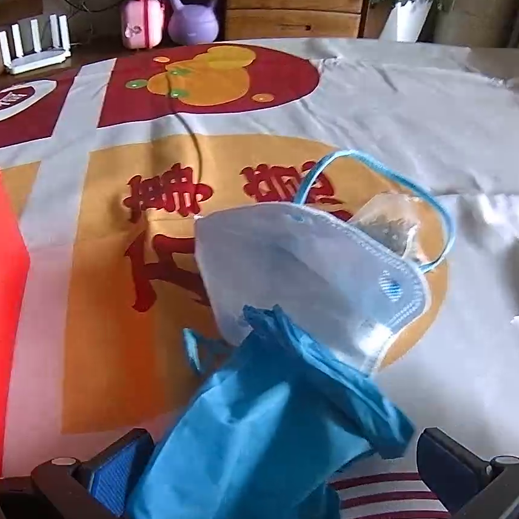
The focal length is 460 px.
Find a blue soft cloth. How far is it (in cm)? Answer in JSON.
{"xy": [234, 484], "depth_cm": 12.7}
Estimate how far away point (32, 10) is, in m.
1.17
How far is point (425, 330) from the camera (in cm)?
21.2
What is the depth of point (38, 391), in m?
0.17
